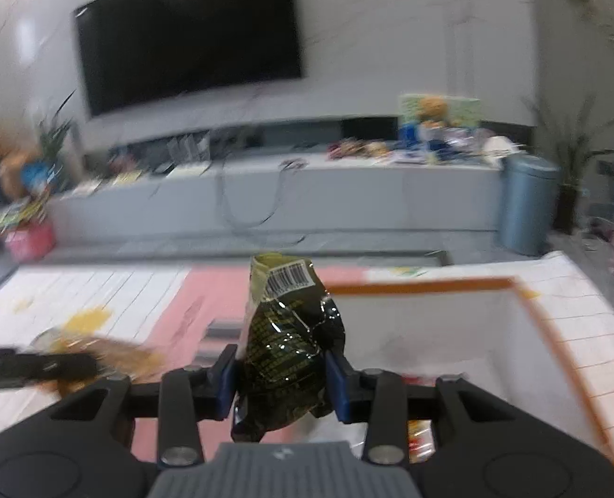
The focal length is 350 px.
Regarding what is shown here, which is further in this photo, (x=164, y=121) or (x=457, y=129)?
(x=164, y=121)

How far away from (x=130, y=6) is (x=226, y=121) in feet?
2.712

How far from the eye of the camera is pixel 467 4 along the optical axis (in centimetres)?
124.3

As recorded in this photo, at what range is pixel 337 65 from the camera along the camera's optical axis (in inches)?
57.90

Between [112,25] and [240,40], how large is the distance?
706mm

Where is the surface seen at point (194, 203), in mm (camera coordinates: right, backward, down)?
(-523, -1578, -219)

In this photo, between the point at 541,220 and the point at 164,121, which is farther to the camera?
the point at 164,121

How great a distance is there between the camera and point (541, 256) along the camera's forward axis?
128.1 cm

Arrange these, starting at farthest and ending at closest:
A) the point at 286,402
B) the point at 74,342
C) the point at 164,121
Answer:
the point at 164,121
the point at 74,342
the point at 286,402

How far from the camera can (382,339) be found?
33.1cm

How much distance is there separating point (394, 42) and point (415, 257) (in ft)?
3.258

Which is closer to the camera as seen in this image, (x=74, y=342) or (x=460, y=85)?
(x=74, y=342)

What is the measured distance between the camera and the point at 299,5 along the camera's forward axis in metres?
1.340

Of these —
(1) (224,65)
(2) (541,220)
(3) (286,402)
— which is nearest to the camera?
(3) (286,402)

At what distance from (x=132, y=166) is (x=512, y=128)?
6.793ft

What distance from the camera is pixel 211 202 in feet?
5.147

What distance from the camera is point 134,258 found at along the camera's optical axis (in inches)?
60.27

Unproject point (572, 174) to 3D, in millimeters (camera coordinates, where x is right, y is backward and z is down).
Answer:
(1342, -1371, -400)

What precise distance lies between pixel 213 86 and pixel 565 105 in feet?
5.963

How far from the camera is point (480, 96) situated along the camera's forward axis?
146.0 centimetres

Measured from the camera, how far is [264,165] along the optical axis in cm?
157.9

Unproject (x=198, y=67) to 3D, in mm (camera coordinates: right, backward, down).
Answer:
(-487, -1423, -855)

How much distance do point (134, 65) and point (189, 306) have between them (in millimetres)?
1532
